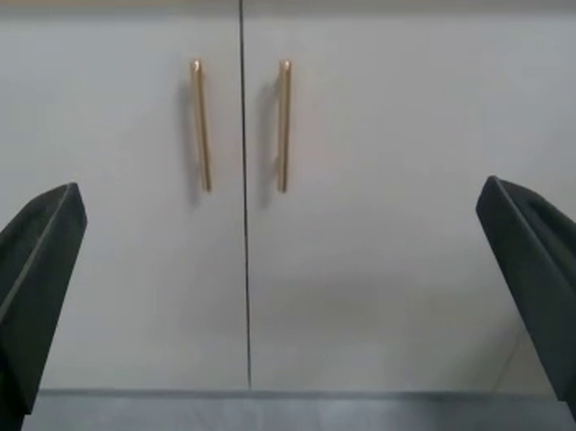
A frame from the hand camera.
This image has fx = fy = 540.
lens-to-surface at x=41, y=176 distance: 0.585 m.
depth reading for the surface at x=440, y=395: 1.059 m.
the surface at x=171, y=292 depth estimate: 0.742 m.
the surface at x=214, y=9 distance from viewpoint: 0.470 m.
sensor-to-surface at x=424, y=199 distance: 0.644 m.
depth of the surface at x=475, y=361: 0.902 m.
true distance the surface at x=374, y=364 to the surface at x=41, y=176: 0.603 m.
